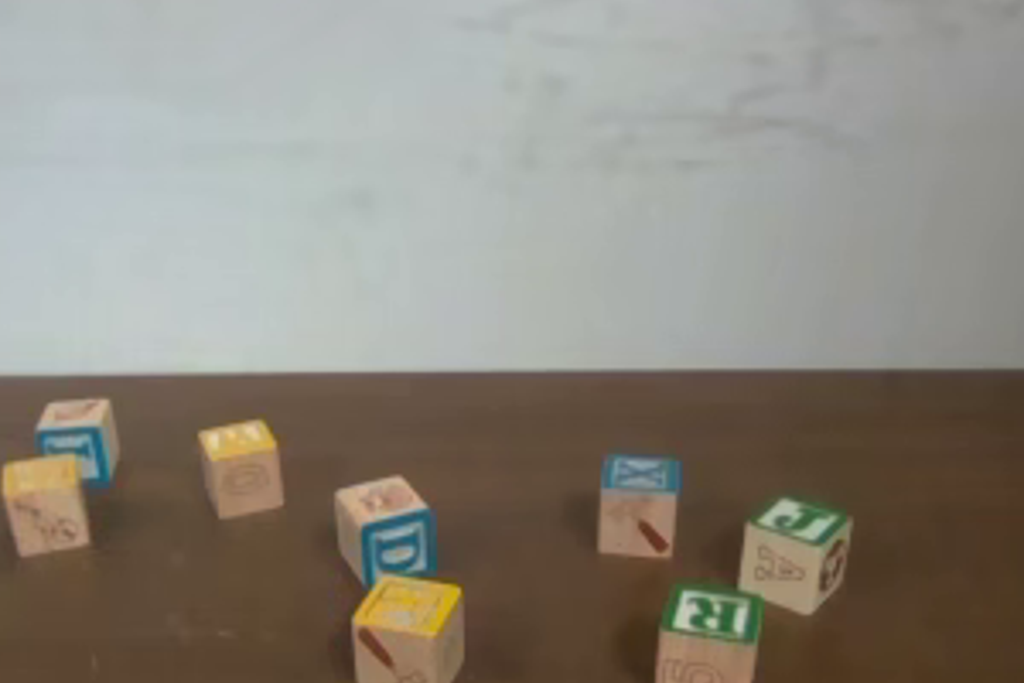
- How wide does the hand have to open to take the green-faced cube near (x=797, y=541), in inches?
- Just about 1.6in.
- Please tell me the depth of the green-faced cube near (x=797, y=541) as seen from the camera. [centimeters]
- I'd estimate 42.4cm.
